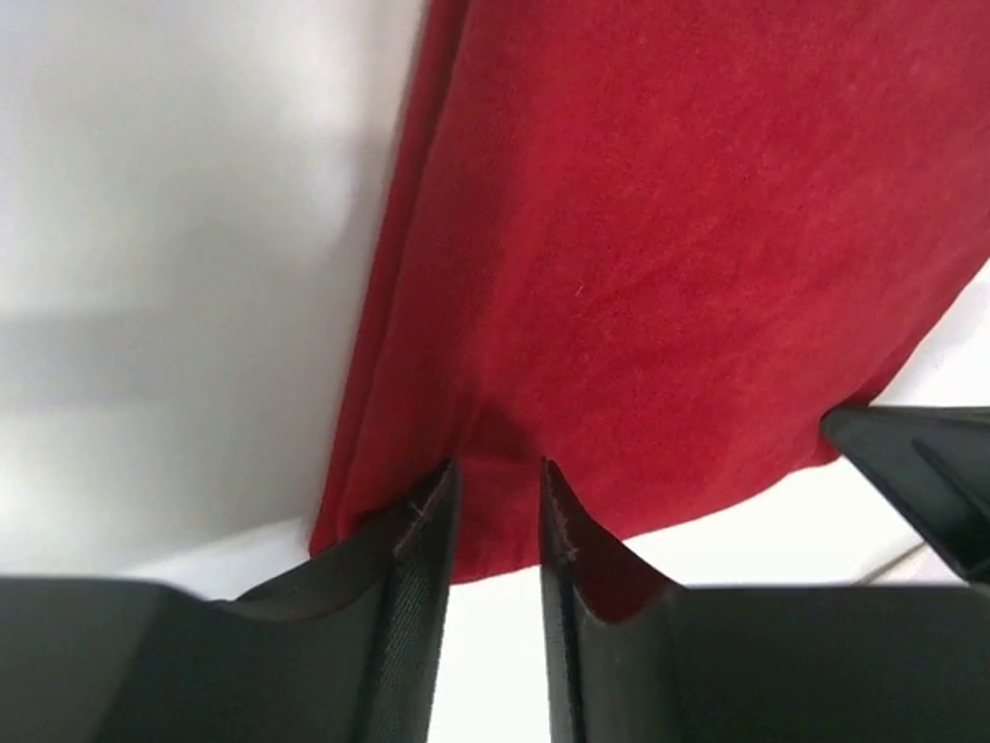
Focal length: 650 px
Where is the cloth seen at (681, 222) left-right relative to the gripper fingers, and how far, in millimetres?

43mm right

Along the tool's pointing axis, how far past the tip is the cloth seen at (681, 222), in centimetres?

~4.3cm

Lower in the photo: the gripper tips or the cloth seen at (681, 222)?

the gripper tips

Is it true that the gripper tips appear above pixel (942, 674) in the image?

yes

